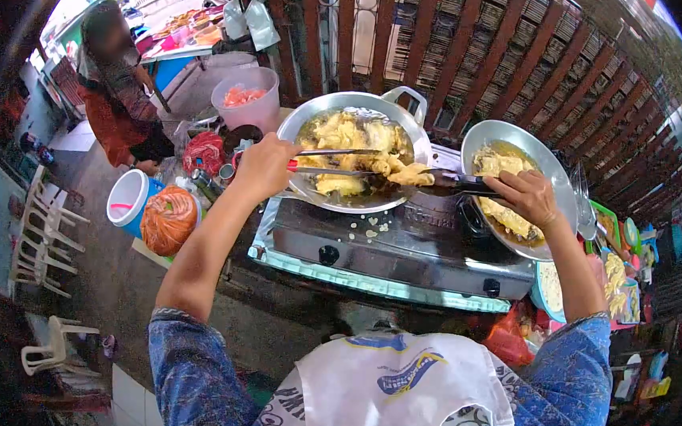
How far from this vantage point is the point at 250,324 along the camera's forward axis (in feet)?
3.77

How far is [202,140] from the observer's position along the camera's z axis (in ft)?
3.08

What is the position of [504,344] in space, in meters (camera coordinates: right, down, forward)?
(0.507, 0.411, 0.555)

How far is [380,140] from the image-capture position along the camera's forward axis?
21.12 inches

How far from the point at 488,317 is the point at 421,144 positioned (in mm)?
569

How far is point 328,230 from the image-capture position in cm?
53.5

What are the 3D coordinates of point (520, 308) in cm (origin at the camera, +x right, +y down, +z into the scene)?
(53.1, 28.5, 54.4)

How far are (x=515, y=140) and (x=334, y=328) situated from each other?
1148 mm

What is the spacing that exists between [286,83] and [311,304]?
1.23 metres

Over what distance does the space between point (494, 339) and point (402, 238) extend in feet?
1.58

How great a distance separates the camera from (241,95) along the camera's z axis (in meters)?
1.00

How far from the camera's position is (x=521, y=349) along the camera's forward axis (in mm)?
512

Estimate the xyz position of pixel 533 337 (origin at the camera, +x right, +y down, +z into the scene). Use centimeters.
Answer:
(60.1, 39.3, 51.6)

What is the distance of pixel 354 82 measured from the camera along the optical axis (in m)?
1.24

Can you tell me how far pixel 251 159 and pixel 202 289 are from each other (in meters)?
0.18

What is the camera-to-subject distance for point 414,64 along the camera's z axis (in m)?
1.05

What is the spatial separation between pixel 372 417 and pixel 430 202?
0.49m

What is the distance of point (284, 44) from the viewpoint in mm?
1037
